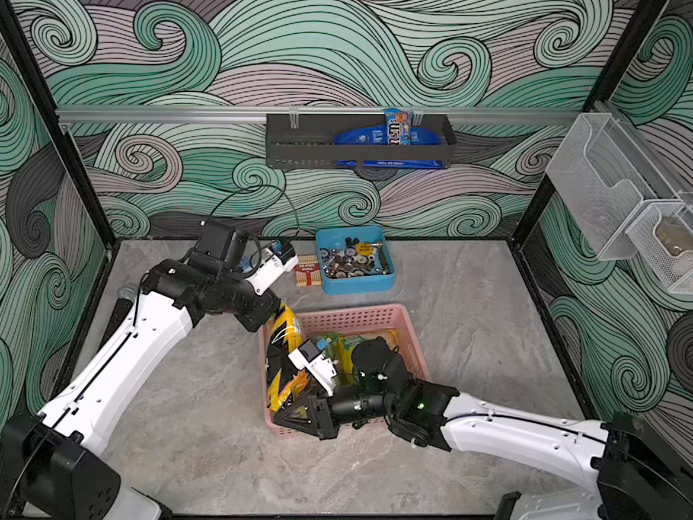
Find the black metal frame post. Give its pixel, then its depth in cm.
(77, 159), 106.2 cm
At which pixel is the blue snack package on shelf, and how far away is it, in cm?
(398, 130), 91.5 cm
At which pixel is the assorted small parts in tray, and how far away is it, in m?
(356, 260), 1.174 m
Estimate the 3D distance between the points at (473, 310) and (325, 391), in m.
0.597
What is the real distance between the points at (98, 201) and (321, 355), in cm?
83.1
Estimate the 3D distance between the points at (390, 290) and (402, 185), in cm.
28.4
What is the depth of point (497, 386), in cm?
94.9
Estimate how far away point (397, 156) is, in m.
0.904
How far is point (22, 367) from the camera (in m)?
0.889
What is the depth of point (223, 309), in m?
0.636
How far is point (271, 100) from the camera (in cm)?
97.3
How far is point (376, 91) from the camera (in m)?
0.950
